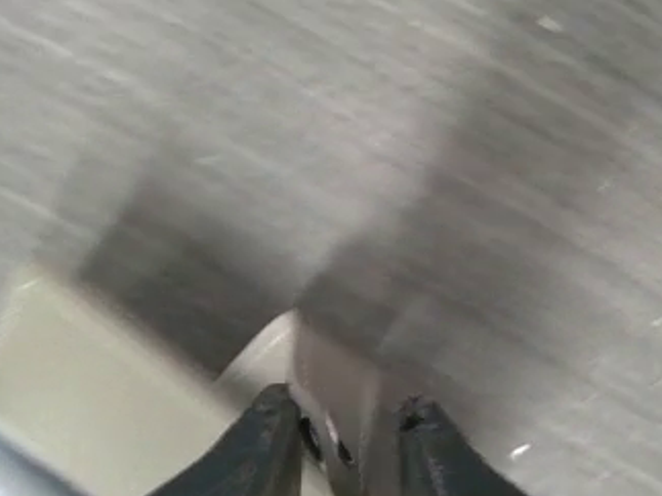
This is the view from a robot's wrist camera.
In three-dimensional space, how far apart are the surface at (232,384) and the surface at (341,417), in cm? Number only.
2.7
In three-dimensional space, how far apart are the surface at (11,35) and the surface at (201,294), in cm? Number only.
6.9
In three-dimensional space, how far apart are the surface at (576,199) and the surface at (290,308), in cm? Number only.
6.6
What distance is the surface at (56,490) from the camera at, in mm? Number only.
214
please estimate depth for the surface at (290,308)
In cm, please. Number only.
19.8
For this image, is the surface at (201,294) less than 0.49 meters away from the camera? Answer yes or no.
Yes.
